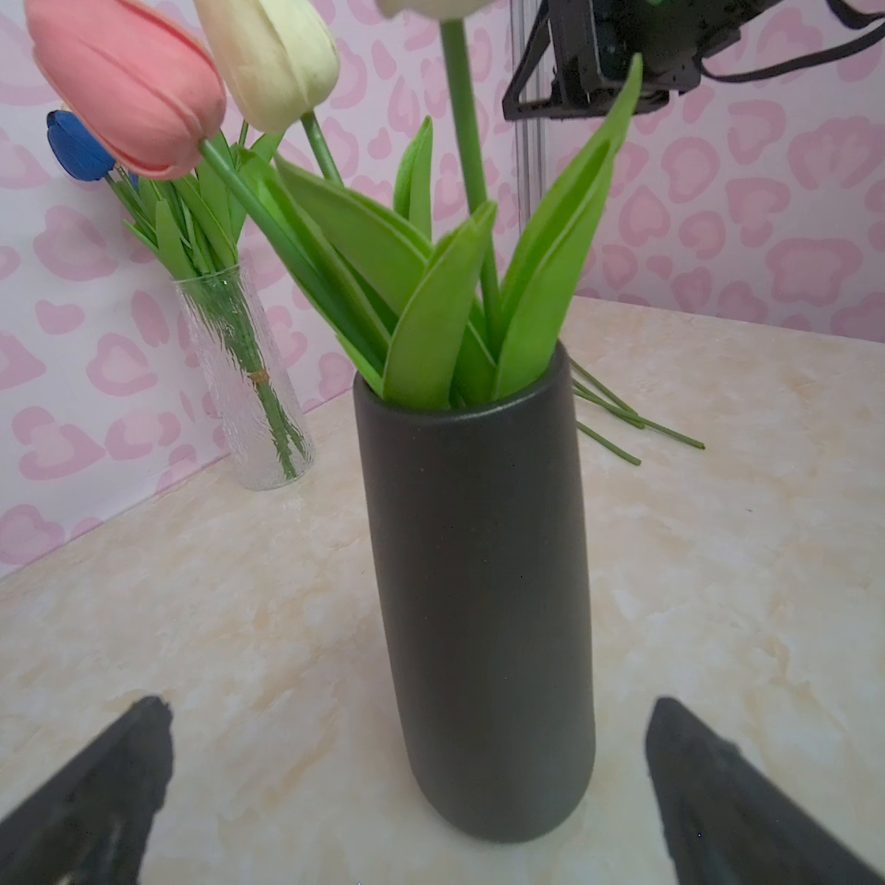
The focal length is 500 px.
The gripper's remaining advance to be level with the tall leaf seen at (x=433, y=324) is 6.6 cm.
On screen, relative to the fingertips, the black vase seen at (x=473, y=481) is higher.
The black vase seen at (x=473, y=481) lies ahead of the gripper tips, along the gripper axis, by 5.8 cm.
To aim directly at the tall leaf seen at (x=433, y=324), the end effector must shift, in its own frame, up.
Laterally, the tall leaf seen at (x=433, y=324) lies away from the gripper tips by 0.9 cm to the right.
